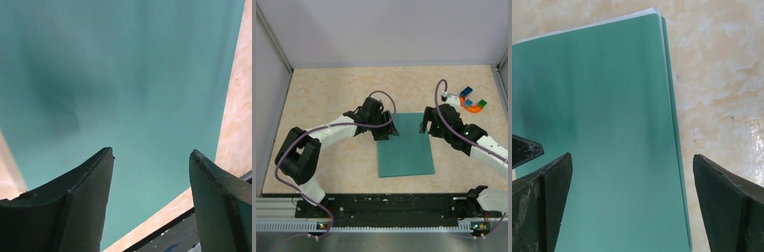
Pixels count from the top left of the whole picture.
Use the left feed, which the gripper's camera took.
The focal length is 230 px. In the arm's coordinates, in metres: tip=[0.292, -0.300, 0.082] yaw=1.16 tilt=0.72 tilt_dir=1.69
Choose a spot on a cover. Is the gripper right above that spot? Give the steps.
Cover: at (151, 155)
Spot straight below the gripper: (104, 118)
Offset right in the image ≈ 0.051 m
Offset up in the image ≈ -0.064 m
Image right, in the arm's axes = (cos(yaw), sin(yaw)) = (cos(1.16), sin(1.16)) = (0.399, 0.917)
Image up, in the arm's axes = (-sin(yaw), cos(yaw)) = (-0.917, 0.399)
Move = offset right × image right + offset up × image up = 0.051 × (0.399, 0.917) + (-0.064) × (-0.917, 0.399) = (0.079, 0.021) m
Target = tip + move = (0.292, -0.300) + (0.079, 0.021) = (0.371, -0.279) m
Length of the move = √(0.079² + 0.021²) = 0.082 m
Lined up (within 0.02 m)? 0.082 ≥ 0.02, so no
